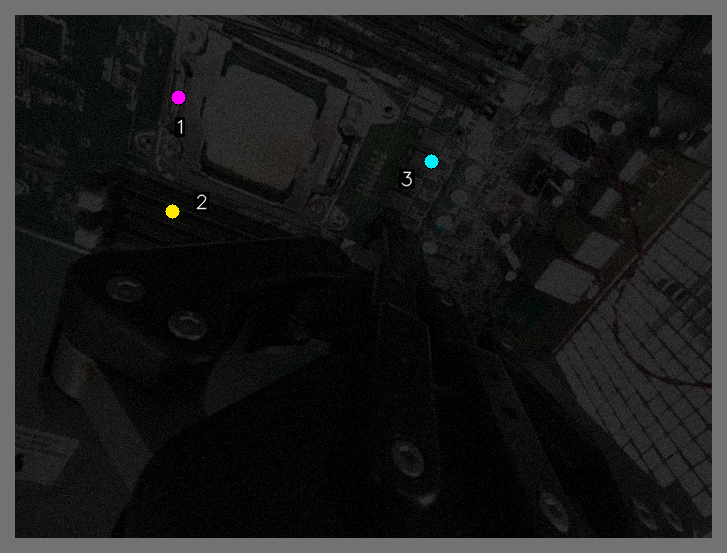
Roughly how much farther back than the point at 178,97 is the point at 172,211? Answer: About 3.1 cm further away.
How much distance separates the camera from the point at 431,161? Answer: Depth: 19.0 cm.
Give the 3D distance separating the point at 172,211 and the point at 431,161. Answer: That's roughly 12.6 cm.
